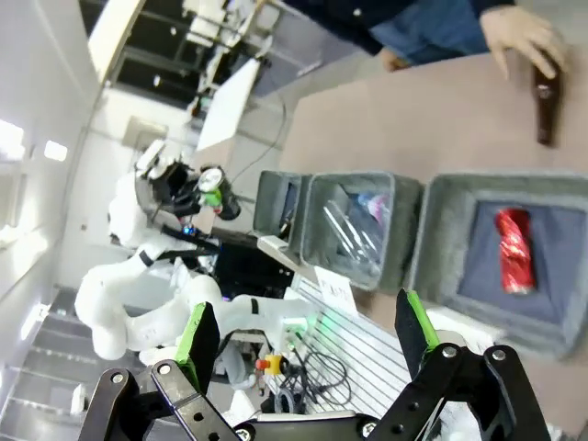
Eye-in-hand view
camera-to-red can located at (513, 248) distance: 40.2 centimeters
farther from viewpoint point (170, 62) vs the CAN basket located at (432, 248): point (170, 62)
range the CAN basket located at (432, 248) to the red can located at (513, 248): 14.4 centimeters
farthest of point (521, 297) and point (63, 330): point (63, 330)
distance from camera to point (546, 254): 38.5 centimeters
farther from viewpoint point (533, 230) vs point (435, 302): point (435, 302)
point (309, 79) z-depth: 304.5 centimeters
real distance point (533, 230) to point (435, 302): 20.5 centimeters
